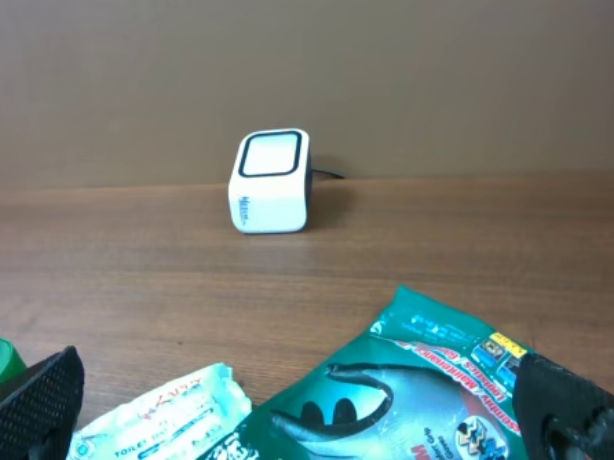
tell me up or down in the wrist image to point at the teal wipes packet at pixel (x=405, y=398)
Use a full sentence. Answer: Shift down, then it points at the teal wipes packet at pixel (x=405, y=398).
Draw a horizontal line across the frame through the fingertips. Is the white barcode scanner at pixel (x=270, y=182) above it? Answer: Yes.
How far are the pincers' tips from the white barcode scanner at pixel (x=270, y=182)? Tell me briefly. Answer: About 41.4 cm.
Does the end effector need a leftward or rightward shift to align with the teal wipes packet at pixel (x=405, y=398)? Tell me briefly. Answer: From what I can see, right.
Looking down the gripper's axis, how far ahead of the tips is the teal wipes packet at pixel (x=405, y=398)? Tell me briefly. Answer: The teal wipes packet at pixel (x=405, y=398) is 12.3 cm ahead.
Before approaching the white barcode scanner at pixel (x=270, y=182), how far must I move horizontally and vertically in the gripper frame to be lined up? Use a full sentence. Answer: It's 3.5 cm to the left and 10.9 cm down in the gripper's frame.
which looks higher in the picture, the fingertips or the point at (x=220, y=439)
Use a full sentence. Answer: In the picture, the fingertips appear higher than the point at (x=220, y=439).
